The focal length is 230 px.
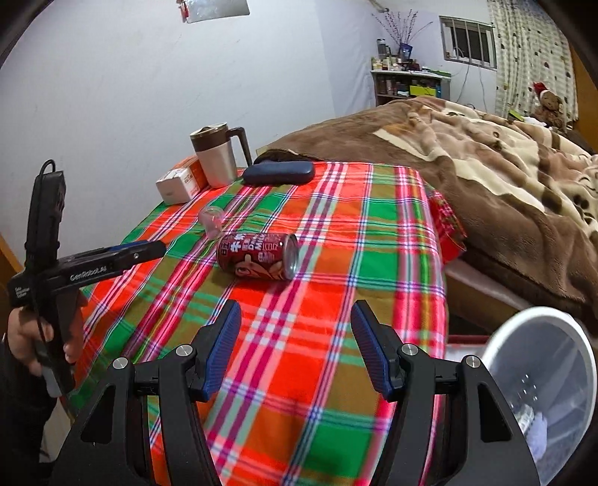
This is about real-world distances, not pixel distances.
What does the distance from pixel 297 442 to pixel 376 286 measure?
169 millimetres

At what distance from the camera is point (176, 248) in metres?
0.346

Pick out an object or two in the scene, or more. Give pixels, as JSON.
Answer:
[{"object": "white trash bin", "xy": [549, 393]}]

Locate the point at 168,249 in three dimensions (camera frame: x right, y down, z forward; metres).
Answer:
(-0.210, 0.003, 0.350)

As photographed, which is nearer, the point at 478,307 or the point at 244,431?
the point at 244,431

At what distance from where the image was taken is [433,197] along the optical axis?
373 millimetres

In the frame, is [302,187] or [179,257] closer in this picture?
[179,257]

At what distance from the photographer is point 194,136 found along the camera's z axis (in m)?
0.411

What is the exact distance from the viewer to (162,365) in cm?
6.5

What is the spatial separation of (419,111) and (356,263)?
0.981 meters

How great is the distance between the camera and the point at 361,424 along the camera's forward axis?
13.4 cm

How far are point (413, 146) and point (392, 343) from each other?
2.135ft

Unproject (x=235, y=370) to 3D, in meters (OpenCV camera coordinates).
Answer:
(-0.054, 0.115, 0.189)

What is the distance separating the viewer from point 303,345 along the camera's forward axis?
197 millimetres

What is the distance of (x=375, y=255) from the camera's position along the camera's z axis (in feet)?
0.844

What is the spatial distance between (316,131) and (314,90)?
40.75 inches

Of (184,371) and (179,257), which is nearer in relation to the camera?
(184,371)

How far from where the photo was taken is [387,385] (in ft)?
0.208
